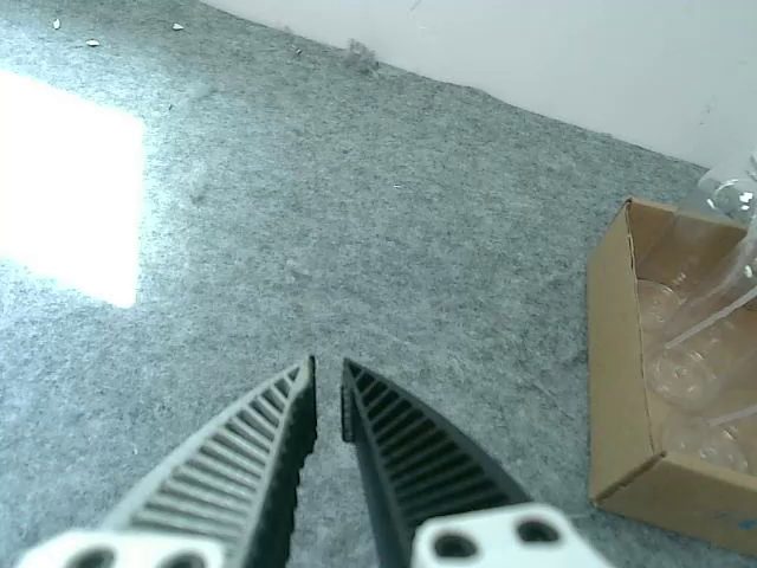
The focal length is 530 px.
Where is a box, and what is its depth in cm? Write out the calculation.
Pixel: (615, 355)
Endpoints: (671, 207), (671, 529)
Size in pixels = 529 - 207 = 322 px
Physical size ≈ 17.7 cm
Distance from the camera = focal length × physical size / size in pixels = 530 × 17.7 / 322 = 29.1 cm
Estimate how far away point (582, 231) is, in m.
0.396
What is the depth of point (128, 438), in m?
0.255
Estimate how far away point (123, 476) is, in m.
0.243
